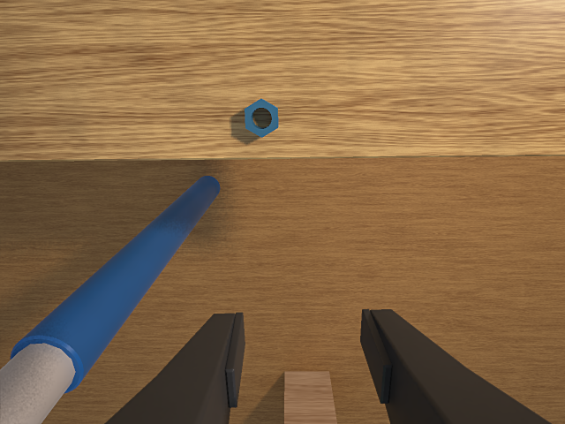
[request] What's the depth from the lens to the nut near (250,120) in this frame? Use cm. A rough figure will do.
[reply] Approximately 35 cm.
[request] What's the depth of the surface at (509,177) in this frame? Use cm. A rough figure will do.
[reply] Approximately 130 cm.
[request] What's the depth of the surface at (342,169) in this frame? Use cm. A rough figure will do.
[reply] Approximately 130 cm.
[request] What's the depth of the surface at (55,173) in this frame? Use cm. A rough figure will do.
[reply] Approximately 132 cm.
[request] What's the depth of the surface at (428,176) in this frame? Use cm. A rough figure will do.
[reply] Approximately 130 cm.
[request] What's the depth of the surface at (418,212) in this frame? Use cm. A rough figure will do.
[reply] Approximately 134 cm.
